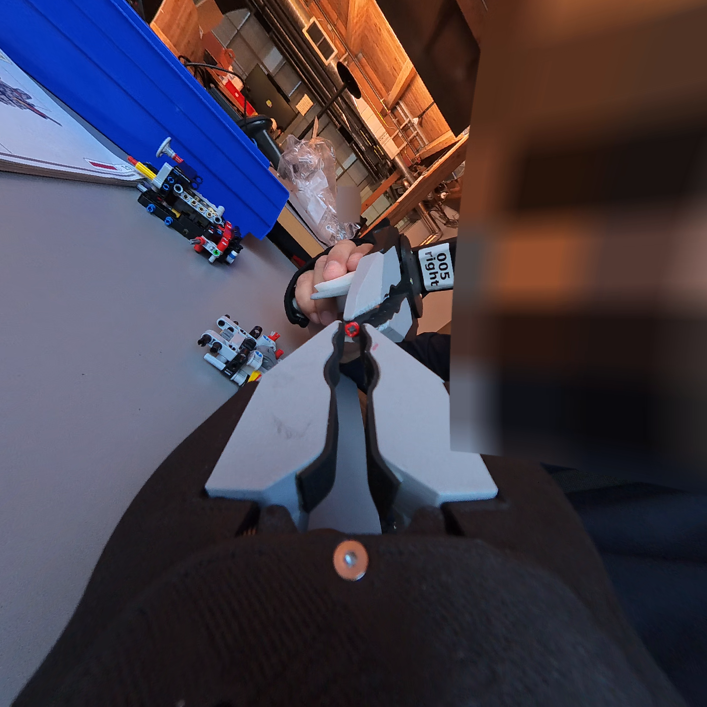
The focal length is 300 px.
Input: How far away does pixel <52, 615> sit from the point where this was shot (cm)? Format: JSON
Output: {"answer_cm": 8.2}
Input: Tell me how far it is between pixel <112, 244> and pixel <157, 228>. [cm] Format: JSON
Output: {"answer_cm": 7.5}
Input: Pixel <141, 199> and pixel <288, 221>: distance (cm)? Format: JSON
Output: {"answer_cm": 34.0}
